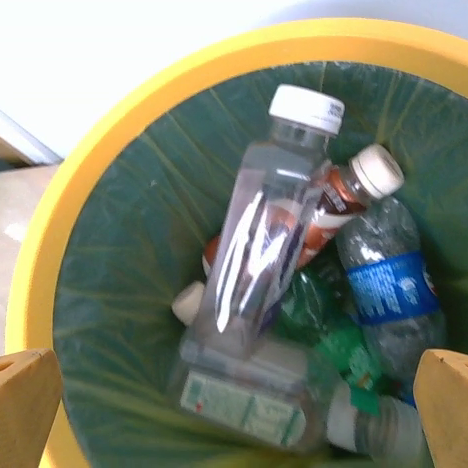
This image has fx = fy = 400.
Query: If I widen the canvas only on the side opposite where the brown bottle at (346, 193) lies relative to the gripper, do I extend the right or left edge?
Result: left
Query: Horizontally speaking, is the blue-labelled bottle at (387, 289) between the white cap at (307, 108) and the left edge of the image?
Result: no
